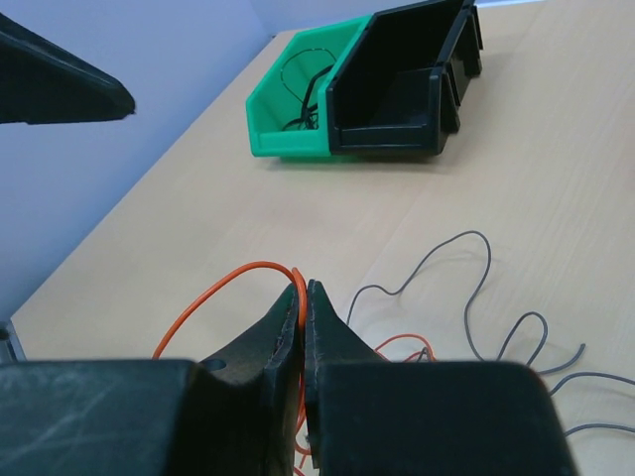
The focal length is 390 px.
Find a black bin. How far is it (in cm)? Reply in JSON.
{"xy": [395, 93], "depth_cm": 47.4}
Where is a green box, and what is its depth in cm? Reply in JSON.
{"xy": [272, 106], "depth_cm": 49.8}
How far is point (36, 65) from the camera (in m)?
0.127
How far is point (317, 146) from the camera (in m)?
0.430
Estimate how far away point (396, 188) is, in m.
0.383
